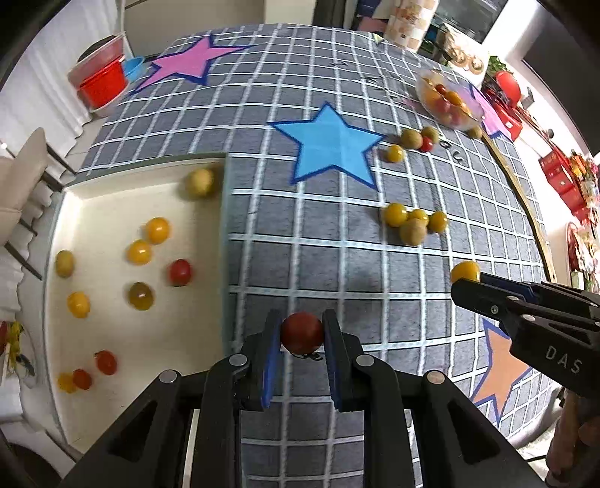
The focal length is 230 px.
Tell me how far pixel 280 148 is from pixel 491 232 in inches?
10.76

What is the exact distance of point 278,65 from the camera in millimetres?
264

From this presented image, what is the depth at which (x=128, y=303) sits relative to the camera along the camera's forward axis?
0.509 feet

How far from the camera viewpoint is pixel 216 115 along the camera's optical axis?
0.730 feet

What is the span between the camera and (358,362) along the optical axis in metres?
0.077

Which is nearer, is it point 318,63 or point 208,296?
point 208,296

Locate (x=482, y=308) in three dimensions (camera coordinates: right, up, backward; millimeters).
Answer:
(110, -32, -108)

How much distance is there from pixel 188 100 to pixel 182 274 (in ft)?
0.792

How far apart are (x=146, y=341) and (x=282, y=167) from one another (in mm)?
198

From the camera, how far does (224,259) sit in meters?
0.160

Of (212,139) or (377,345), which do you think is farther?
(212,139)

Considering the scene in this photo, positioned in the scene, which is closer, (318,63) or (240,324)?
(240,324)

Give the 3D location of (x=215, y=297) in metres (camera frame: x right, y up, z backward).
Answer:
(-0.068, -0.032, -0.168)

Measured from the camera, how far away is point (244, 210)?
0.634 ft

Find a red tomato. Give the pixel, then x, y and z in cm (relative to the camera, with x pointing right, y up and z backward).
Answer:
[302,333], at (0.0, -3.8, -10.9)

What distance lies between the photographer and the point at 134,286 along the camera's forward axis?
0.471 feet

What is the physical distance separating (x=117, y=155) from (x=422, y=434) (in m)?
0.355

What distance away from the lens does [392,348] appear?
6.85 inches
